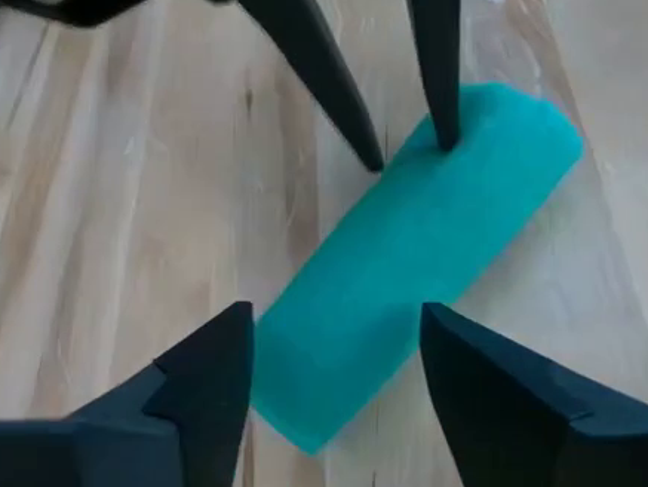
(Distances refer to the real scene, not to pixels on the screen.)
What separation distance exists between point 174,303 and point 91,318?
0.041 meters

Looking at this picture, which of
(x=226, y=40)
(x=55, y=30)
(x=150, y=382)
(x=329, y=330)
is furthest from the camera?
(x=55, y=30)

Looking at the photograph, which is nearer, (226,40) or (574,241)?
(574,241)

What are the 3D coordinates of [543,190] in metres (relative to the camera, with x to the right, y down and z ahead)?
(0.056, -0.014, 0.126)

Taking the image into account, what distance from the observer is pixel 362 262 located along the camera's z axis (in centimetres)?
12.2

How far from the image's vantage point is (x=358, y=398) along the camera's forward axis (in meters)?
0.121

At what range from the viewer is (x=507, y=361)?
77mm

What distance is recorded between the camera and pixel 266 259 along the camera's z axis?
17.1cm

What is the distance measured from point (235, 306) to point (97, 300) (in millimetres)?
119

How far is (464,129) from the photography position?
0.124 metres

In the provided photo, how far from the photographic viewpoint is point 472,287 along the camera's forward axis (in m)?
0.142

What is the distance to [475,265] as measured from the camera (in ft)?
0.410

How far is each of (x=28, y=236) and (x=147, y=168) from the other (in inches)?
2.86

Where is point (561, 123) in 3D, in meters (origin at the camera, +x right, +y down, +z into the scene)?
(0.060, -0.030, 0.124)

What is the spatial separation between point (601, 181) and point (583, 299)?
3.5 centimetres

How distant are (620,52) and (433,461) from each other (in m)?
0.135

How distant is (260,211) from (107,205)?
0.082 meters

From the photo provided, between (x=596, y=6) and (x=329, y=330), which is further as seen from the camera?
(x=596, y=6)

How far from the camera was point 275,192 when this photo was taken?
0.596 feet

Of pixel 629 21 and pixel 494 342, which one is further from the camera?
pixel 629 21

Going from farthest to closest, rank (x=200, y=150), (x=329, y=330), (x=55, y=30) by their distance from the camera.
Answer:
(x=55, y=30), (x=200, y=150), (x=329, y=330)

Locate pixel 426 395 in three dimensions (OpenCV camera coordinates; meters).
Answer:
(0.028, 0.042, 0.135)

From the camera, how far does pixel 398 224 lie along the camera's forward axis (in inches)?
4.83
